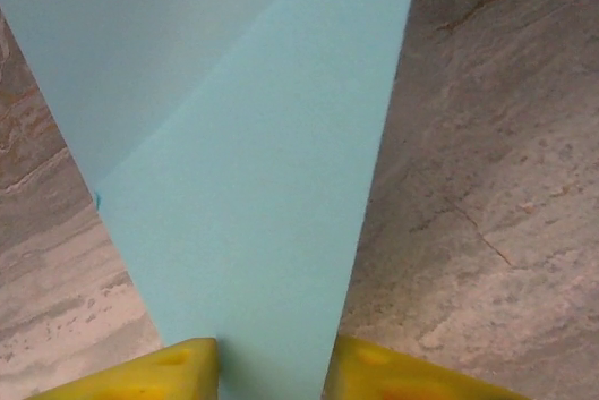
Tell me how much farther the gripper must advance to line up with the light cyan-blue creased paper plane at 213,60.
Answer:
~1.4 inches
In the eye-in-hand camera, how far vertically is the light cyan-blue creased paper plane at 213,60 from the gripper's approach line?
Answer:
Up: 2.2 inches
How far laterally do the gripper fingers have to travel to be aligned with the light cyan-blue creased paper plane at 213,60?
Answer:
Left: 0.5 inches
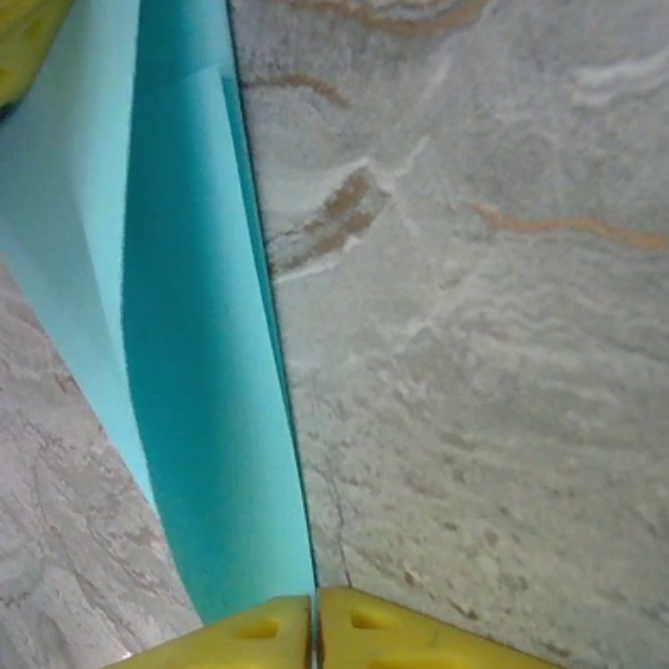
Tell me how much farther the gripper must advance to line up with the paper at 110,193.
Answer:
~1.1 inches
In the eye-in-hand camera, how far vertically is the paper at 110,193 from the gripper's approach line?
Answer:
Up: 2.1 inches
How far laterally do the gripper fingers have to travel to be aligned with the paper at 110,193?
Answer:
Left: 1.2 inches
